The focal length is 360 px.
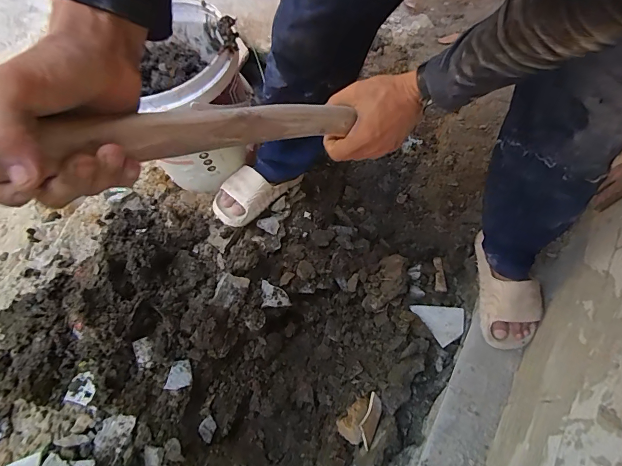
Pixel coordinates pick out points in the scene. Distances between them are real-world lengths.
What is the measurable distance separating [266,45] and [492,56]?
130.1cm

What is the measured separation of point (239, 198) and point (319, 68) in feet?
1.202

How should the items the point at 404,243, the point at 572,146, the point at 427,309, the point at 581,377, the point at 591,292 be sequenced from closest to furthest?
the point at 572,146, the point at 581,377, the point at 591,292, the point at 427,309, the point at 404,243

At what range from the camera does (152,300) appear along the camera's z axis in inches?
31.90

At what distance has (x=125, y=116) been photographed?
0.922 ft

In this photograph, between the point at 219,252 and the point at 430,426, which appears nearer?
the point at 430,426

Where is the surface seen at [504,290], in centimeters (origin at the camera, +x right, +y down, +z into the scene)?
(42.4, 12.7, 79.7)

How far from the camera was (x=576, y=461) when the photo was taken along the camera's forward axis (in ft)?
1.670

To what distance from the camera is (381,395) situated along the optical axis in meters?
0.810

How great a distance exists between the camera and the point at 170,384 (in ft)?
2.571

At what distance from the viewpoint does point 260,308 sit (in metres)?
0.882

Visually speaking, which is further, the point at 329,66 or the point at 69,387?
the point at 69,387

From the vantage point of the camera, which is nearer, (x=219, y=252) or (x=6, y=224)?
(x=219, y=252)

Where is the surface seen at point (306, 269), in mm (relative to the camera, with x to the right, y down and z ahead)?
(-12, 94, 938)

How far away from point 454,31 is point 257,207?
1112mm

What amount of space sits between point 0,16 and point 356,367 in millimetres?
1880

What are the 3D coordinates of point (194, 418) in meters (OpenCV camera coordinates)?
(-0.261, 0.416, 0.816)

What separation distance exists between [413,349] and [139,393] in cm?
61.1

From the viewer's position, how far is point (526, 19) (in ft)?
1.050

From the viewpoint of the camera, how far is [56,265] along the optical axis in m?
0.919

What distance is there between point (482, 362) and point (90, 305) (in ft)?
2.713

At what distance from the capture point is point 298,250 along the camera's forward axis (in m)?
0.963

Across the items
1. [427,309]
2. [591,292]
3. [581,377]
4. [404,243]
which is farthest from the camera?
[404,243]
